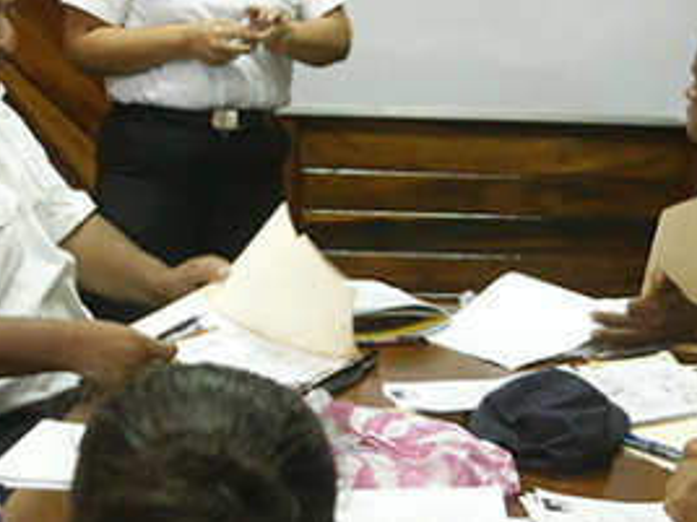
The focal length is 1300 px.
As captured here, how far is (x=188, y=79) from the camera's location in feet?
9.56

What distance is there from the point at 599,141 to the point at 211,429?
10.4ft

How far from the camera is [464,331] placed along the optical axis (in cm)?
222

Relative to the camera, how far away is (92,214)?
250 centimetres

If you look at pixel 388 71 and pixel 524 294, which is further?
pixel 388 71

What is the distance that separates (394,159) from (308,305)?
76.2 inches

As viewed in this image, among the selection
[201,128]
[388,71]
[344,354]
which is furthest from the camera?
[388,71]

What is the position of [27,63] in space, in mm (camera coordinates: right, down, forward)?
(-947, -583, 3798)

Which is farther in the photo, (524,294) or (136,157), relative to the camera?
(136,157)

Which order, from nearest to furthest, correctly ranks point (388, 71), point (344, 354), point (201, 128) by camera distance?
point (344, 354)
point (201, 128)
point (388, 71)

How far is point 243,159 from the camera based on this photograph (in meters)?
2.97

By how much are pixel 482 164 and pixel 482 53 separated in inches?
13.2

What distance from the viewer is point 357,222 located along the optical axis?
154 inches

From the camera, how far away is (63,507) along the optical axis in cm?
149

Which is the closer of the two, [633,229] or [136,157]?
[136,157]

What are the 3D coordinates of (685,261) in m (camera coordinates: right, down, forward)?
(0.50, 0.00, 1.95)

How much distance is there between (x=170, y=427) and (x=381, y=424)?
2.74 ft

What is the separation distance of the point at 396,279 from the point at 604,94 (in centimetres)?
83

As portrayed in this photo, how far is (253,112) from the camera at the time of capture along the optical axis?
9.78 feet

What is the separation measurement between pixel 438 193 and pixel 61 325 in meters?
2.14

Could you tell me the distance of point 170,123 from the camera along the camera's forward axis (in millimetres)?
2923

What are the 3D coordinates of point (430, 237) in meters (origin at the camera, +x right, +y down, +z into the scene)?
(0.25, -0.07, 3.95)

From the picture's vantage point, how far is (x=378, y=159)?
386 centimetres
